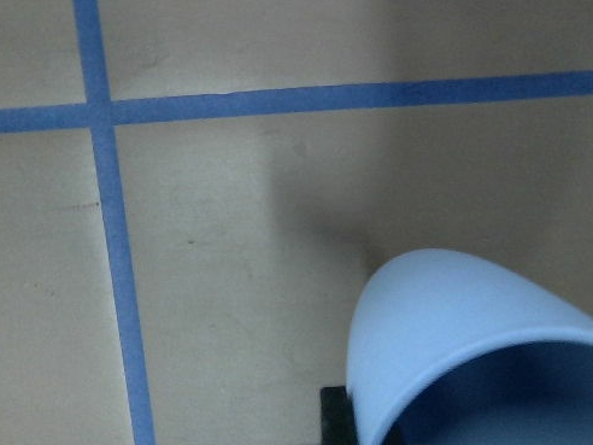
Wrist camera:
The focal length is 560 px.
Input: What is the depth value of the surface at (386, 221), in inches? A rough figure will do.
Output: approx. 10 in
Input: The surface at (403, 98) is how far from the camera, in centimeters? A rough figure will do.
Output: approx. 23 cm
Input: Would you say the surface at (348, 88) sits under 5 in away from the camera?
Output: nope
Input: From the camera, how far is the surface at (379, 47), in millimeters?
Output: approx. 226 mm
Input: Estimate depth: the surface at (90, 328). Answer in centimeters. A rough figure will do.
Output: approx. 26 cm
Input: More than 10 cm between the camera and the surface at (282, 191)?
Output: yep
